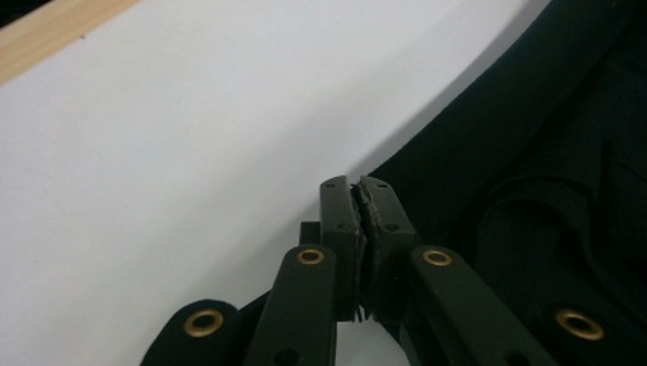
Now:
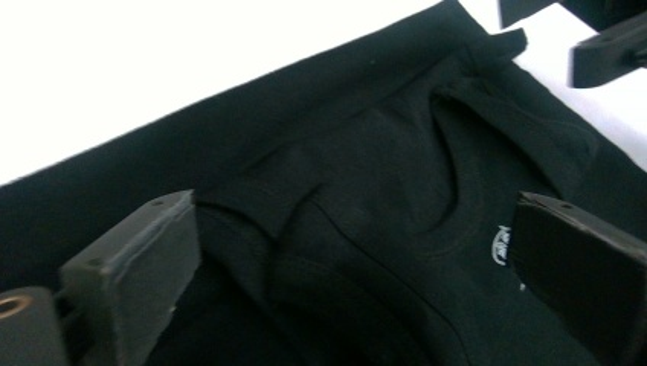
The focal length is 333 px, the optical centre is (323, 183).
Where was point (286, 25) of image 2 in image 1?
out of view
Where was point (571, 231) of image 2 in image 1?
on the gripper
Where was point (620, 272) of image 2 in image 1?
on the gripper
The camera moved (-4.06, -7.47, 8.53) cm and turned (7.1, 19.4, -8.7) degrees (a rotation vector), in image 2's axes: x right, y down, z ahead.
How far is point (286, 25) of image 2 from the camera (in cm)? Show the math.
Match in image 1: out of view, so can't triangulate
Depth by eye ≈ 21.8 cm
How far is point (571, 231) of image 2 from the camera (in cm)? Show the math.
Match in image 1: it moves with the camera, so can't triangulate
Depth by eye ≈ 7.2 cm
